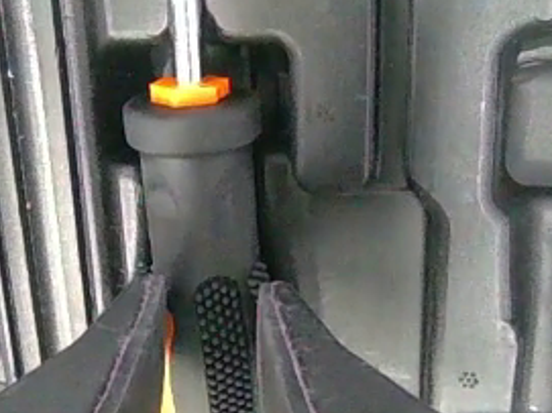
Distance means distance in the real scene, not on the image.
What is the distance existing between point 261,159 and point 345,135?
18 millimetres

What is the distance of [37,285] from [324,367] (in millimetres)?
83

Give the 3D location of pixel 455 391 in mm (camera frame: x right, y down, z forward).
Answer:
(33, 34, 151)

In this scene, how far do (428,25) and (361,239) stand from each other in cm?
4.1

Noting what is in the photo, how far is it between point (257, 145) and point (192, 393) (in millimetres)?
49

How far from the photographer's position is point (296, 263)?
15.5 cm

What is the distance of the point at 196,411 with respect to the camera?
0.153m

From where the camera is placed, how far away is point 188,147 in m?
0.137

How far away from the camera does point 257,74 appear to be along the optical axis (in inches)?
5.69

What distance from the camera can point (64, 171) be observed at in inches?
5.94

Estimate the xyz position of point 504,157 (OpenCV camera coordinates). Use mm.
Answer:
(40, -9, 145)

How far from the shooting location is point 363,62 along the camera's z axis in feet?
0.441

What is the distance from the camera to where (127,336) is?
0.112m

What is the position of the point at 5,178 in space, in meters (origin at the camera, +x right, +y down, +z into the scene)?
(-0.053, -0.006, 0.153)

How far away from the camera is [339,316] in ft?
0.517

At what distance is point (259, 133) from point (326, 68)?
0.059ft

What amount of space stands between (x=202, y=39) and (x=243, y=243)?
0.122ft

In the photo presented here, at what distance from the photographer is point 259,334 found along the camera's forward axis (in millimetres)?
136
